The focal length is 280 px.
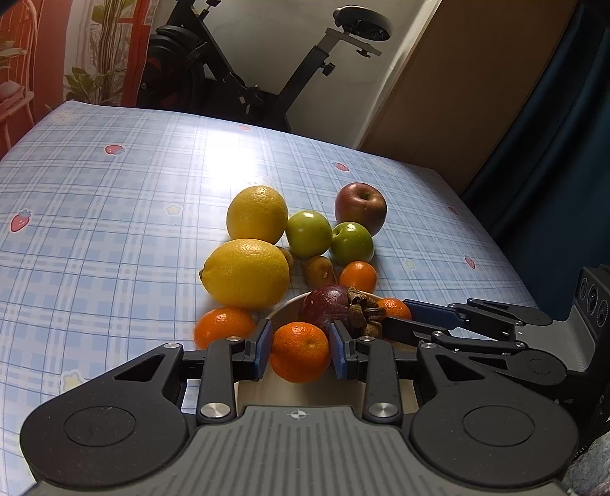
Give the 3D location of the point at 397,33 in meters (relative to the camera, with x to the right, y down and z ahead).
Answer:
(0.333, -0.819, 0.746)

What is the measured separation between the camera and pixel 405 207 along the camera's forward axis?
44.0 cm

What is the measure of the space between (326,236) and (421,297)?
0.141 metres

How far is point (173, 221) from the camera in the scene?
247mm

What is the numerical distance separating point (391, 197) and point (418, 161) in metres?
0.304

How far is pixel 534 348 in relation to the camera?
0.450 ft

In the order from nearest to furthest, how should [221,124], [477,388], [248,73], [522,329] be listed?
[477,388]
[522,329]
[221,124]
[248,73]

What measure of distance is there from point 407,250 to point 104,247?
1.128ft

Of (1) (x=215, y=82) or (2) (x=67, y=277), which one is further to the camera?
(1) (x=215, y=82)

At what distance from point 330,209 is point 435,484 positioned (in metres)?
0.334

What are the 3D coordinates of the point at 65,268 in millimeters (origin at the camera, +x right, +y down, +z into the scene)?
(-194, 6, 169)

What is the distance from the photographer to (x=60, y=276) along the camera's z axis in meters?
0.163

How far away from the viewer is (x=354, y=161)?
0.488m

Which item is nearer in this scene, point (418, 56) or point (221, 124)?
point (221, 124)

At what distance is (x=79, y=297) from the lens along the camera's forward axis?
163 mm

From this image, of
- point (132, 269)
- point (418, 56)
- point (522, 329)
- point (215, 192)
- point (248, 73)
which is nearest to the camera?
point (522, 329)

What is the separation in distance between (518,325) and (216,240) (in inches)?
10.50

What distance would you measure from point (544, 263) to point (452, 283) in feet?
1.134

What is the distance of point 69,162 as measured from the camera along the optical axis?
23.8cm

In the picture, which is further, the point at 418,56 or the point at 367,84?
the point at 367,84

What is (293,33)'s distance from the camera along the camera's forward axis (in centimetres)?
97.5

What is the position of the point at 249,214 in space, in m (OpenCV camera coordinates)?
(-0.046, -0.038, 0.227)

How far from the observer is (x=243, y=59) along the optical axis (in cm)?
108.8
